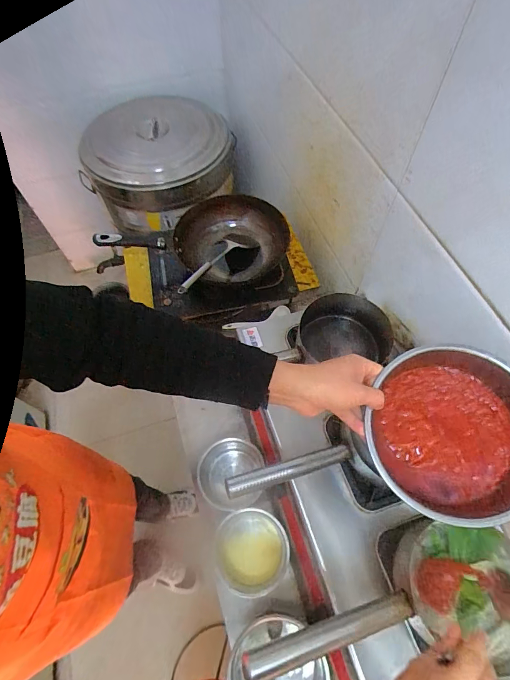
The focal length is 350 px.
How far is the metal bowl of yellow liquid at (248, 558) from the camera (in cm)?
65.9
